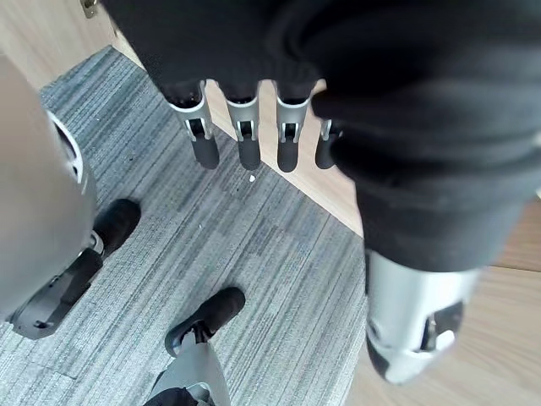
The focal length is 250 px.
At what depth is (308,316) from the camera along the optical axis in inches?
26.96

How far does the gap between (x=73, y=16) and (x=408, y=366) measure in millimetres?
577

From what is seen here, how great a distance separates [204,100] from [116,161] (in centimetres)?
52.1

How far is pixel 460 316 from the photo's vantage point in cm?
6.0

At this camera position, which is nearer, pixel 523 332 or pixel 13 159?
pixel 13 159

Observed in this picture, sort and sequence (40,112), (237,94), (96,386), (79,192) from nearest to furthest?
1. (237,94)
2. (40,112)
3. (79,192)
4. (96,386)

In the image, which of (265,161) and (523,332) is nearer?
(523,332)

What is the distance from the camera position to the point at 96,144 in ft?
1.713

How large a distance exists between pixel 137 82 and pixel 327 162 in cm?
58.0

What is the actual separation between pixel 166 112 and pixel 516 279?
76.9 centimetres

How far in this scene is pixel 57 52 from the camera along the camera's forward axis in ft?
1.367

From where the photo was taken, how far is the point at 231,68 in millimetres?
62

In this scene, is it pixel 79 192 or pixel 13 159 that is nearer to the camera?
pixel 13 159

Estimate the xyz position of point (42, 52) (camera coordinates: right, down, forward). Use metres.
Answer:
(-0.364, -0.245, 0.392)

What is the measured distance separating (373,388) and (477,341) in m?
0.266

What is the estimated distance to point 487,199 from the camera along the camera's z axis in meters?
0.043

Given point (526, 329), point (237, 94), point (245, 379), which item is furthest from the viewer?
point (245, 379)

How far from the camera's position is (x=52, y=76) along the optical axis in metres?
0.448

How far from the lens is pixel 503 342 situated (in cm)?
44.4

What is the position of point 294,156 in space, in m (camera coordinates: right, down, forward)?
(0.011, -0.035, 0.170)

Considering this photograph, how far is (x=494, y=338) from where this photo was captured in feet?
1.498

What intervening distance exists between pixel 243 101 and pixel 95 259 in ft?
0.970

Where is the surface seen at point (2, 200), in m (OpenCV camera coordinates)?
(-0.124, -0.005, 0.114)
